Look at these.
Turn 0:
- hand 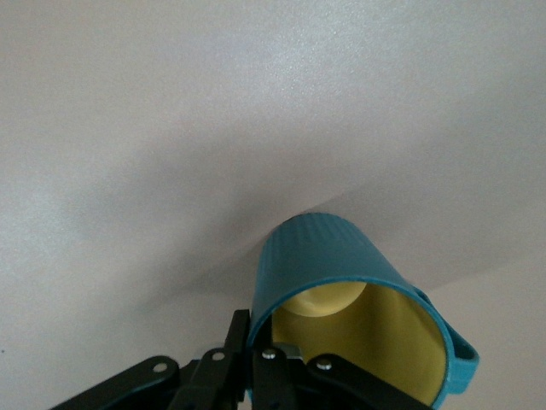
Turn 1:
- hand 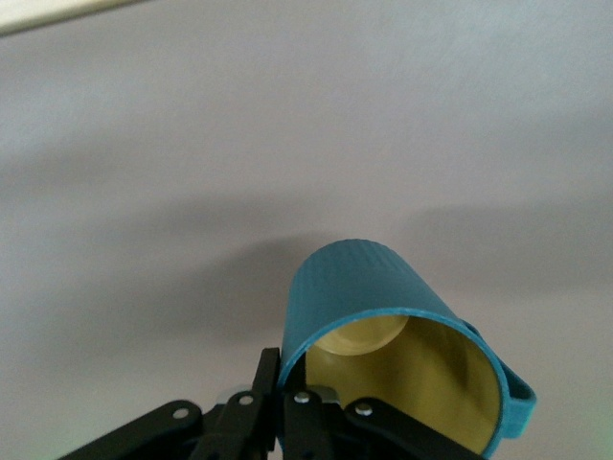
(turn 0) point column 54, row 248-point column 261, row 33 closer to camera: Point column 261, row 33
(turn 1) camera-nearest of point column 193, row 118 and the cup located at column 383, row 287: The cup located at column 383, row 287
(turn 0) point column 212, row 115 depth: 19.6cm
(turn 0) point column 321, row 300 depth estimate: 22.1cm
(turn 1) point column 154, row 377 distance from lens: 39.3cm
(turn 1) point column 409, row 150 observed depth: 31.1cm
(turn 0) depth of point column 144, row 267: 22.5cm
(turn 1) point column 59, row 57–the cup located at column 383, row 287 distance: 33.0cm
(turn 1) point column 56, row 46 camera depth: 30.1cm
